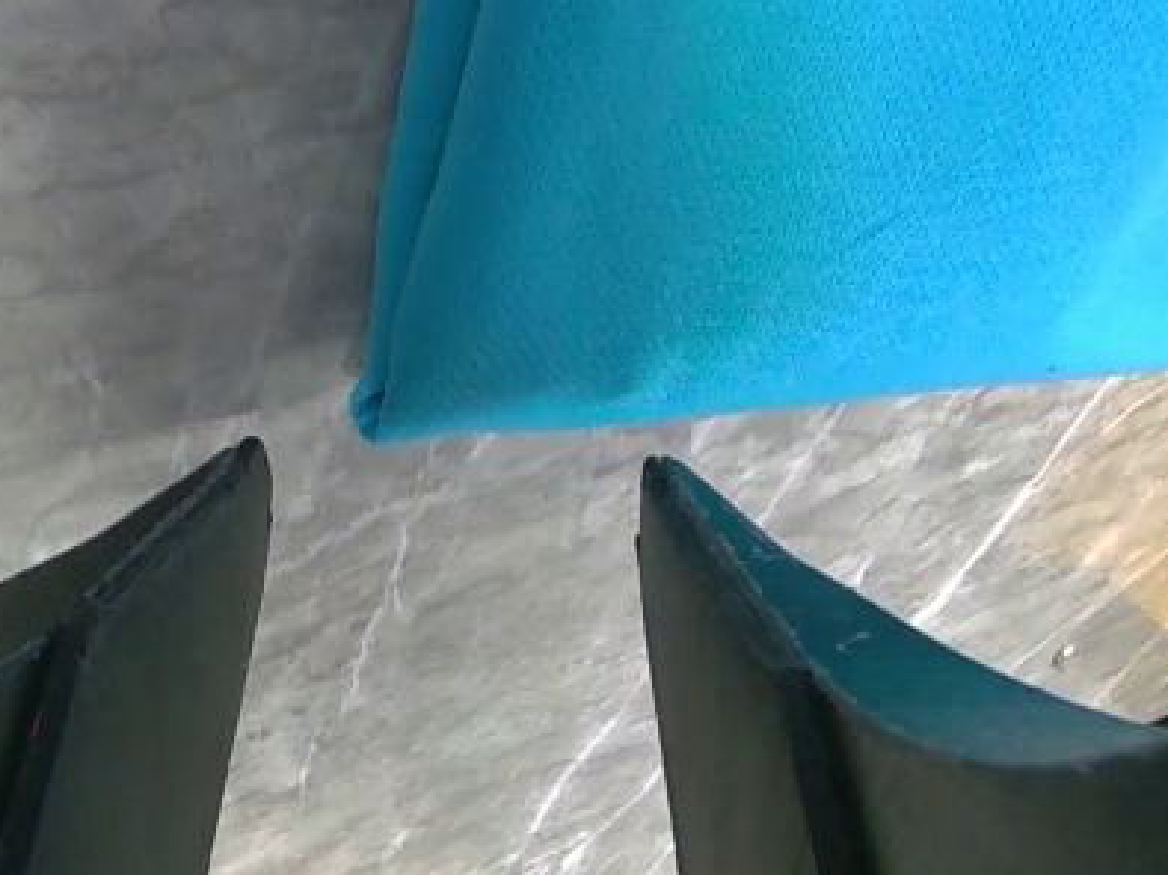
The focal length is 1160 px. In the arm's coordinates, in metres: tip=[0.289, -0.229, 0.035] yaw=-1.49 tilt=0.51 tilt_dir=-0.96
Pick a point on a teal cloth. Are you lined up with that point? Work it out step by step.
Teal cloth: at (932, 4)
Where the gripper would land: (421, 431)
Error right in the picture ~ 0.070 m
Error up in the picture ~ 0.050 m
Picture right, in the arm's axes = (cos(yaw), sin(yaw)) = (cos(-1.49), sin(-1.49)) = (0.081, -0.997)
Picture up, in the arm's axes = (-sin(yaw), cos(yaw)) = (0.997, 0.081)
Move = error right * picture right + error up * picture up = 0.070 * (0.081, -0.997) + 0.050 * (0.997, 0.081) = (0.056, -0.066) m
Target = tip + move = (0.289, -0.229) + (0.056, -0.066) = (0.345, -0.295) m
Length of the move = sqrt(0.056**2 + (-0.066)**2) = 0.087 m
Lined up (within 0.02 m)? 0.087 >= 0.02, so no
